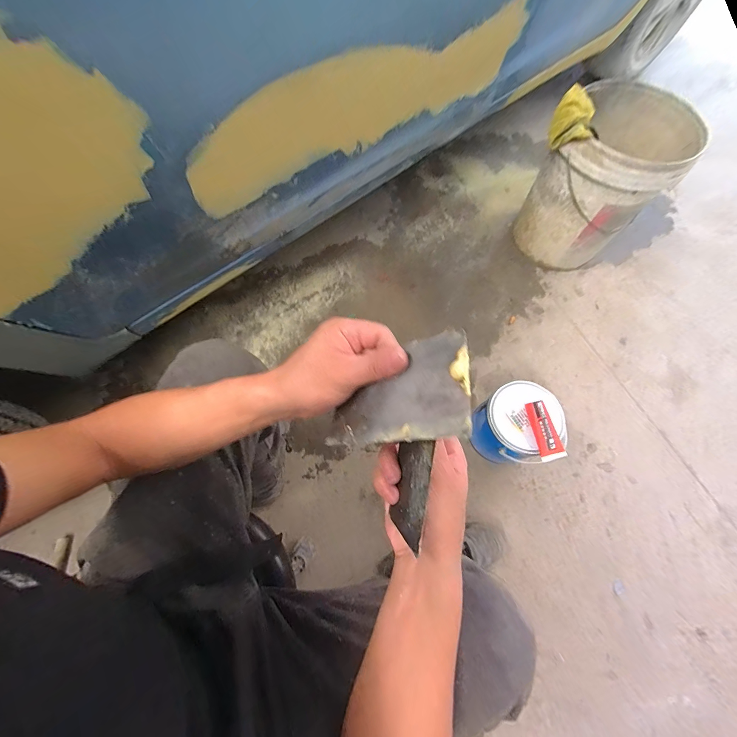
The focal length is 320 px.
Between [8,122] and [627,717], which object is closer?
[8,122]

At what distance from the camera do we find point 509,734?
0.626 metres

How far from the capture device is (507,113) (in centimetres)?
126.1

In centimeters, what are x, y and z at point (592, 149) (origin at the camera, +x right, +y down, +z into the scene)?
(47.8, -46.7, 69.3)

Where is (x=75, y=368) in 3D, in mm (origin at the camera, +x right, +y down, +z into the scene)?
(-557, 0, 615)

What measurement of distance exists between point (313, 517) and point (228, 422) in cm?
56.6

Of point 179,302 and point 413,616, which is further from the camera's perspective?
point 179,302

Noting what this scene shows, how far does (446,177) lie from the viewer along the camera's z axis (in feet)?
3.853

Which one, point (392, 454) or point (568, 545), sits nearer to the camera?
point (392, 454)

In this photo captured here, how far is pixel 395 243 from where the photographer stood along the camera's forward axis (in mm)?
1058

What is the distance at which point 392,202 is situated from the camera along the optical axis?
3.650 ft

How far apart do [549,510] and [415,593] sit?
67.3cm

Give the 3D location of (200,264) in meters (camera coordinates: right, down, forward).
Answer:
(-0.330, -0.204, 0.637)

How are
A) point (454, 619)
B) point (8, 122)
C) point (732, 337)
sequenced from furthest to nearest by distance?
point (732, 337), point (8, 122), point (454, 619)

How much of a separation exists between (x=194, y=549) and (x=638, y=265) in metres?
1.343

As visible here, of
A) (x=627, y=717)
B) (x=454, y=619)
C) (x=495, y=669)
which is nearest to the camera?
(x=454, y=619)

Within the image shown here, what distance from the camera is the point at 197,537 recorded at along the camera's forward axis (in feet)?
1.268

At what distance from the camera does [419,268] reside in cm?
102.7

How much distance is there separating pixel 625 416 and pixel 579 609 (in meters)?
0.475

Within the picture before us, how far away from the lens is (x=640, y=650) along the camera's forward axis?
66.8 cm

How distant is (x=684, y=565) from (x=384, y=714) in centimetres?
86.7

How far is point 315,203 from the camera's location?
71.0 centimetres

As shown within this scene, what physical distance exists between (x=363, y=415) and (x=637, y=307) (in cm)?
109.9
